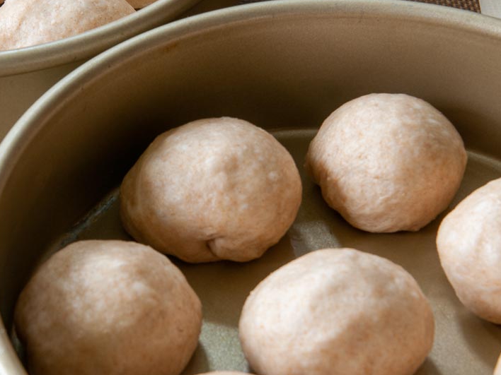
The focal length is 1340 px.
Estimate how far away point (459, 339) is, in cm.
40.4
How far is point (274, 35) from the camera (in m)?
0.45
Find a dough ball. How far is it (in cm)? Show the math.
Location: (338, 326)
Endpoints: (239, 325), (433, 330)
Size in the image = √((433 - 239)² + (330 - 325)²) = 194 px
Physical size ≈ 5.4 cm
Depth = focal length × physical size / size in the image = 1340 × 5.4 / 194 = 37.3 cm
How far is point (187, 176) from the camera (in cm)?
40.9
